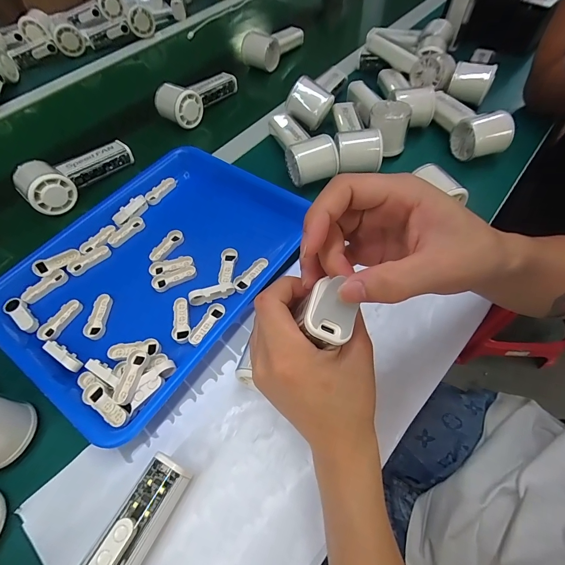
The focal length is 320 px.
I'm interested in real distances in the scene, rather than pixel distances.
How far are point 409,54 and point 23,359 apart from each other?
0.678 m

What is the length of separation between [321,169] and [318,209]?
0.275m

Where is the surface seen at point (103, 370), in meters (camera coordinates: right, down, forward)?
(-0.172, 0.084, 0.305)

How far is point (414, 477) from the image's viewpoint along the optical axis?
0.378 m

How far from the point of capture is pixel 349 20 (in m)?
1.196

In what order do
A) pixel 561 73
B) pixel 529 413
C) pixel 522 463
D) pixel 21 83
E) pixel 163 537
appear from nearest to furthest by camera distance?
pixel 163 537, pixel 522 463, pixel 529 413, pixel 561 73, pixel 21 83

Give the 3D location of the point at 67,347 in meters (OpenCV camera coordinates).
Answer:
(-0.224, 0.068, 0.331)

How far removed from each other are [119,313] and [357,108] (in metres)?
0.450

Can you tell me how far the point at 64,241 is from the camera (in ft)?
1.254

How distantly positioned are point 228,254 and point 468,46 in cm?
64.2

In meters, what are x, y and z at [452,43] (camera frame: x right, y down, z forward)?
(0.336, -0.472, 0.627)

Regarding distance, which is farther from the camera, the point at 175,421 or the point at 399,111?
the point at 399,111

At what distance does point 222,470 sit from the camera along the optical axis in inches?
10.72

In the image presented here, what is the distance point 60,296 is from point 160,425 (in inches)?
7.76

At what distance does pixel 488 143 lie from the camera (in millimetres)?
442

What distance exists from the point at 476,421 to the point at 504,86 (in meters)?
0.585

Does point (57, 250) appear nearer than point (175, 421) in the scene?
No

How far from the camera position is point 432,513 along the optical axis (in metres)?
0.340

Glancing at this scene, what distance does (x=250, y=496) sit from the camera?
0.263 meters

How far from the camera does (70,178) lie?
1.453ft

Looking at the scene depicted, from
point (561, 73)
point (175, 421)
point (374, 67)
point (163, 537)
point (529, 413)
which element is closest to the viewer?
point (163, 537)

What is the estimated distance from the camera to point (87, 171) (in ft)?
1.488

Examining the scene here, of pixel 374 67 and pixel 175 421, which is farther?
pixel 374 67
